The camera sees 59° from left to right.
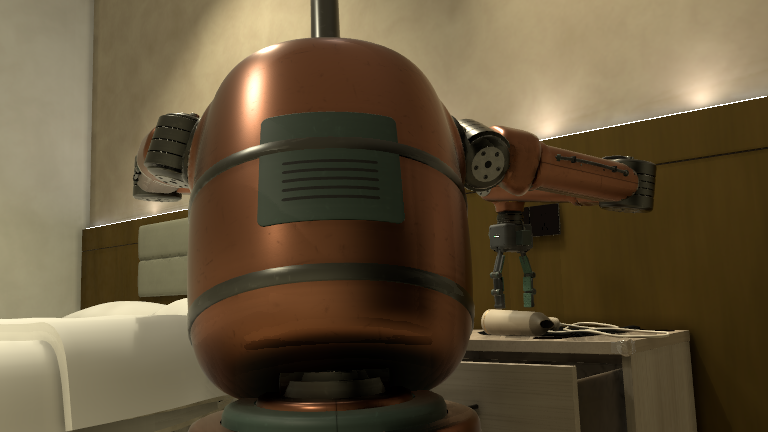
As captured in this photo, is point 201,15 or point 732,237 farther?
point 201,15

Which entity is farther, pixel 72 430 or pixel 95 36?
pixel 95 36

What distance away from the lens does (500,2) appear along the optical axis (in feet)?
6.742

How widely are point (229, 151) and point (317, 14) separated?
0.425 meters

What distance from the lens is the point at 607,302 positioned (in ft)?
5.682

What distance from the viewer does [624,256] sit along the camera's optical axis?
1.712 meters

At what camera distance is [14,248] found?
3338 mm

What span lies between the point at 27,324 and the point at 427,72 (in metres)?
1.454

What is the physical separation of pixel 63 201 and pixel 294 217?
3.177 m

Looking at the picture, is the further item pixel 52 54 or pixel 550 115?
pixel 52 54

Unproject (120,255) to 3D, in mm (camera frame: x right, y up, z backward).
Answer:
(-1304, -196, -3330)

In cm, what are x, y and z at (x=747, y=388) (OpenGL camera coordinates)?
(81.7, -38.8, -151.1)

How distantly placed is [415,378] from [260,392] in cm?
20.8

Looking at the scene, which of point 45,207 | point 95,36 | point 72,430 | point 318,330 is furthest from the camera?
point 95,36

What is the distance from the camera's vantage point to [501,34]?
6.707 feet

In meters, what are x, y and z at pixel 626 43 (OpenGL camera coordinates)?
(0.646, 0.459, -1.791)

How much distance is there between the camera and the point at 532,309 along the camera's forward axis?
186.7 centimetres

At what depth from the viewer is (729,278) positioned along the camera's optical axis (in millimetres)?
1551

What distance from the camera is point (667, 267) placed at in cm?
164.2

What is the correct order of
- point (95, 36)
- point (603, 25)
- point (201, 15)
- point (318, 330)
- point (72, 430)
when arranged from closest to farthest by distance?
point (318, 330)
point (72, 430)
point (603, 25)
point (201, 15)
point (95, 36)

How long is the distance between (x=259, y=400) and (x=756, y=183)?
124.9cm

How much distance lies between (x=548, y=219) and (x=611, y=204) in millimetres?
554

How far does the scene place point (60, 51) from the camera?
3621 millimetres
